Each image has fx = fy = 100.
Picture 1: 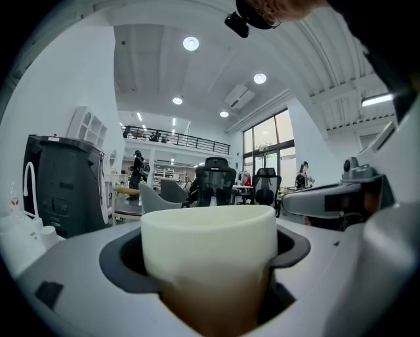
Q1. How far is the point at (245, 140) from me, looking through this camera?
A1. Depth: 6.20m.

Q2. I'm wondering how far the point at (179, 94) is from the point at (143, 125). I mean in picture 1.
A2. It's about 3.34m.

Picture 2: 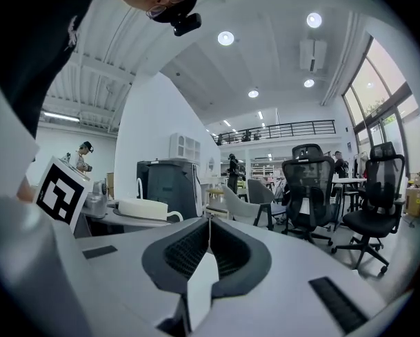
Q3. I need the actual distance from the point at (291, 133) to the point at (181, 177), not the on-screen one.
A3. They're about 5.97m apart.

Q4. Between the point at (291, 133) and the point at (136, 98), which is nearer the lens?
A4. The point at (136, 98) is nearer.

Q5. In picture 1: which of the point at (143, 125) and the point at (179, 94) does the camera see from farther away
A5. The point at (143, 125) lies farther out.

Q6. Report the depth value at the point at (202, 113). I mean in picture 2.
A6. Close to 6.98m.

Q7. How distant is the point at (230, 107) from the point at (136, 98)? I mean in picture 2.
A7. I get 6.27m.

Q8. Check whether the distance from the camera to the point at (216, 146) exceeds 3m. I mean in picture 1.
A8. Yes

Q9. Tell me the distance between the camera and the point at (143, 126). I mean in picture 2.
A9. It's roughly 1.26m from the lens.

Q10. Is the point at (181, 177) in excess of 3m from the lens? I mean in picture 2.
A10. No

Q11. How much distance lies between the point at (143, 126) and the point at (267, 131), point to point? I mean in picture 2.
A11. Looks like 6.06m.

